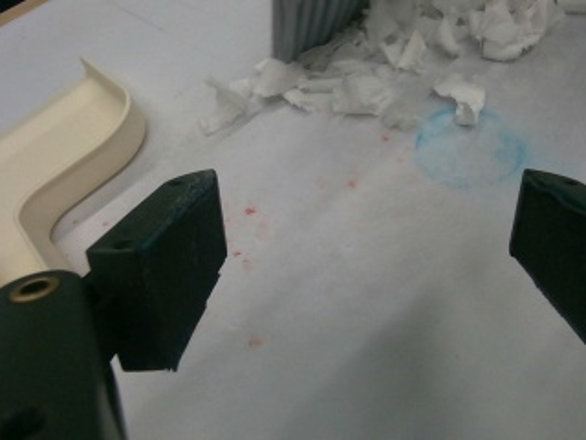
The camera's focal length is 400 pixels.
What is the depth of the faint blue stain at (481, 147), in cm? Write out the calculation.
Actual size ≈ 4.6 cm
Edges: (416, 147), (526, 147)
Size in pixels = 526 − 416 = 110 px
Distance = focal length × actual size ÷ size in pixels = 400 × 4.6 ÷ 110 = 16.7 cm
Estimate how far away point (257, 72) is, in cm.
23.0
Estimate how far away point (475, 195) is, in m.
0.158
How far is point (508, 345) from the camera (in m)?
0.125
